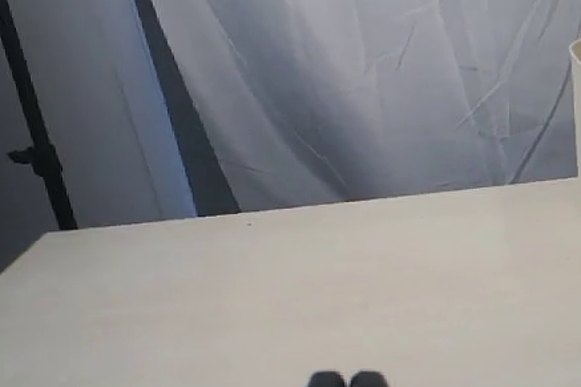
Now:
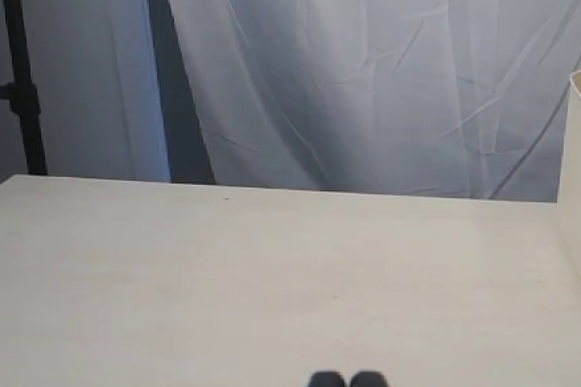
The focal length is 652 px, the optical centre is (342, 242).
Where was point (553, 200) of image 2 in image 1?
[574, 174]
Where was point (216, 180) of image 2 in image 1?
[240, 208]
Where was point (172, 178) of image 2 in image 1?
[198, 213]
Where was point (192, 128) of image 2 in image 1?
[209, 161]
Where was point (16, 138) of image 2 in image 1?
[45, 198]
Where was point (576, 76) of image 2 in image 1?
[575, 46]
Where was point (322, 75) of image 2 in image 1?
[325, 88]
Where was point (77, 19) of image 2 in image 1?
[85, 74]
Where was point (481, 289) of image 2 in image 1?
[511, 275]
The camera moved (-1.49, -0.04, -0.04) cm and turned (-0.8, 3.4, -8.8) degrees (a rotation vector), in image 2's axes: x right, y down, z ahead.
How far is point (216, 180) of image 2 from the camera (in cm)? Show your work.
Same point in image 1: (240, 208)
Lens distortion: small
Corrected for the turn = (240, 208) rotated by (0.8, -3.4, 8.8) degrees = (207, 180)
Parallax in x = 207 − 216 = -9 px, too small to triangulate
Depth ≈ 102.4 cm
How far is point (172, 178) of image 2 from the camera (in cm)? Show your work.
Same point in image 1: (198, 213)
Lens distortion: small
Corrected for the turn = (198, 213) rotated by (0.8, -3.4, 8.8) degrees = (164, 178)
Parallax in x = 164 − 172 = -8 px, too small to triangulate
Depth ≈ 108.3 cm
